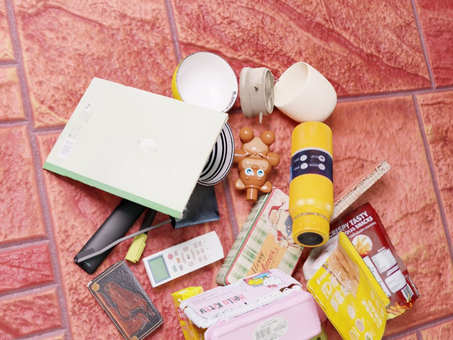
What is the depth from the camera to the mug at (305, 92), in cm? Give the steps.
Edges: (279, 77), (329, 116)
Actual span across the line of sight ≈ 12.1 cm
Apparent span = sqrt((329 - 279)^2 + (116 - 77)^2) = 63 px
Focal length ≈ 510 px
Distance = focal length * actual span / apparent span = 510 * 12.1 / 63 = 98.0 cm
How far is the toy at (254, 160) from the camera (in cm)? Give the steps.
Edges: (266, 130), (253, 202)
Actual span across the line of sight ≈ 13.1 cm
Apparent span = sqrt((266 - 253)^2 + (202 - 130)^2) = 73 px
Distance = focal length * actual span / apparent span = 510 * 13.1 / 73 = 91.5 cm
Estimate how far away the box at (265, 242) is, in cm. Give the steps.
Edges: (274, 187), (222, 285)
Actual span across the line of sight ≈ 20.0 cm
Apparent span = sqrt((274 - 222)^2 + (285 - 187)^2) = 111 px
Distance = focal length * actual span / apparent span = 510 * 20.0 / 111 = 91.9 cm
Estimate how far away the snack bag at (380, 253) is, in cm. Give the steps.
Edges: (346, 214), (411, 306)
Actual span across the line of sight ≈ 21.6 cm
Apparent span = sqrt((411 - 346)^2 + (306 - 214)^2) = 113 px
Distance = focal length * actual span / apparent span = 510 * 21.6 / 113 = 97.5 cm
